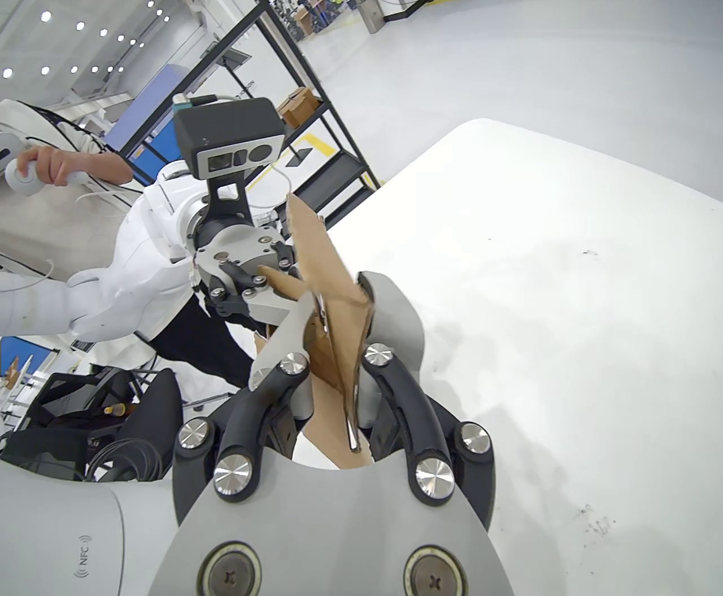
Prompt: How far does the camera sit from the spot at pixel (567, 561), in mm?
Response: ~187 mm

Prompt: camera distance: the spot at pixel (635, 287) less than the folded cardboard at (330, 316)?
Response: no

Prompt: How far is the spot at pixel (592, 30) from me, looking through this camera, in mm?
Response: ~1423 mm

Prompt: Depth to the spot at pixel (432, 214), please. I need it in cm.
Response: ~47.2 cm

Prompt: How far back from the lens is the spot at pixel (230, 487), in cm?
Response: ~5.4 cm

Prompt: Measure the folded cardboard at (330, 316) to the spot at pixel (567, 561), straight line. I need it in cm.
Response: ~28.9 cm

